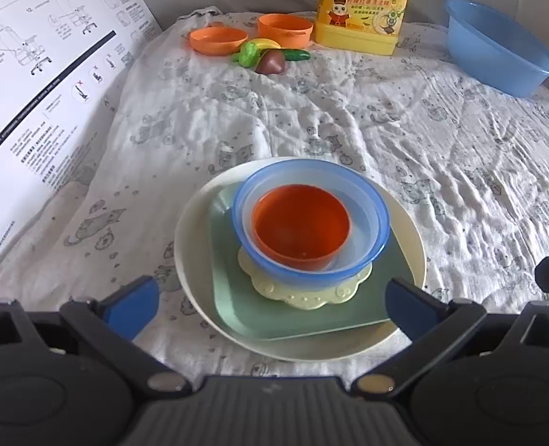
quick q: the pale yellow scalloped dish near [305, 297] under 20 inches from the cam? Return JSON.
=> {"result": true}
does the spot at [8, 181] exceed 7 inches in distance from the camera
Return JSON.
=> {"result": true}
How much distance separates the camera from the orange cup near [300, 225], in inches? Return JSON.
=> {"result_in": 9.7}
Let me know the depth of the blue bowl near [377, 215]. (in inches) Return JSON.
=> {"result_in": 9.4}
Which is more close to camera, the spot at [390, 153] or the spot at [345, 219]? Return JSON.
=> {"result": "spot at [345, 219]"}
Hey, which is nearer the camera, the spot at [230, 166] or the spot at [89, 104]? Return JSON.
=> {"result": "spot at [230, 166]"}
